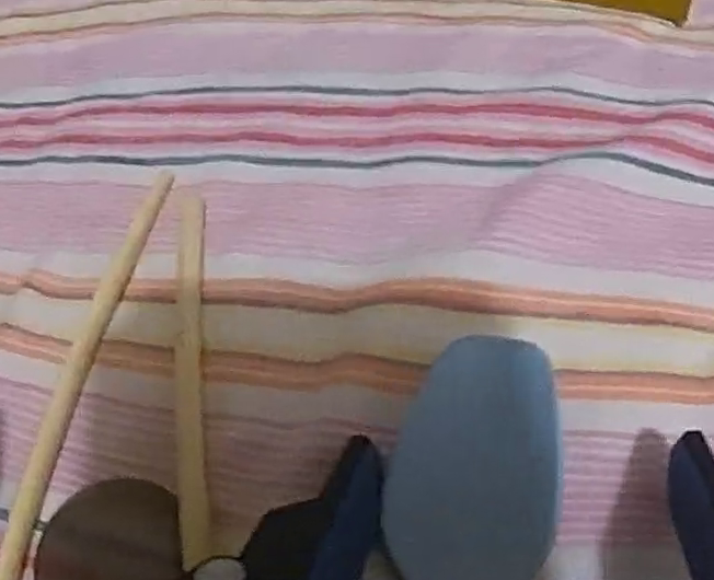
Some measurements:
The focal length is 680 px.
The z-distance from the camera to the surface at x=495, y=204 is 16.4 cm.
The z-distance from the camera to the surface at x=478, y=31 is 21.2 cm.
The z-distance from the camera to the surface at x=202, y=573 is 8.3 cm.
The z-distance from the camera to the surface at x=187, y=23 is 23.9 cm.
